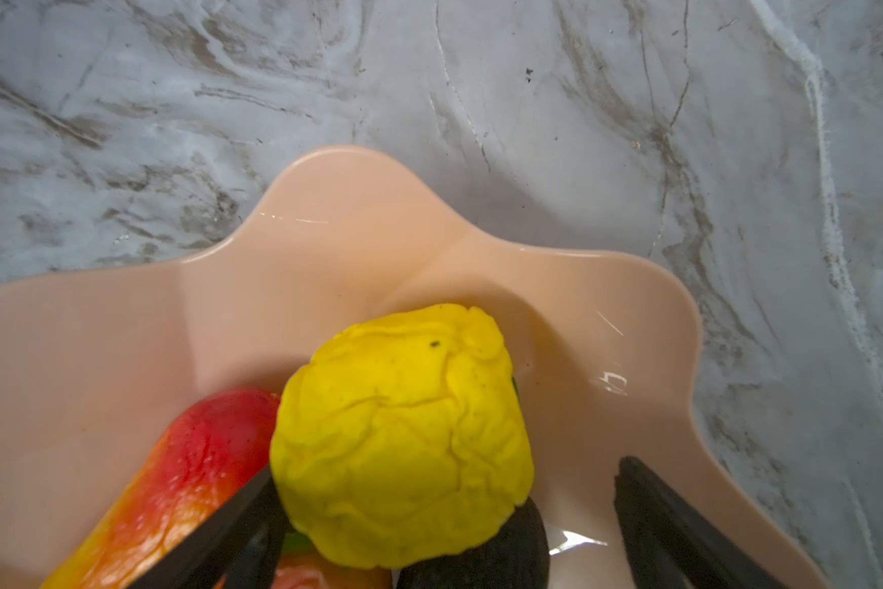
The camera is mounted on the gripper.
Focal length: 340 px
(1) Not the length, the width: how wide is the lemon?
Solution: about 6.1 cm
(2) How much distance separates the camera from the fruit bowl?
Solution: about 9.8 cm
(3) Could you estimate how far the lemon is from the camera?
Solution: about 7.6 cm
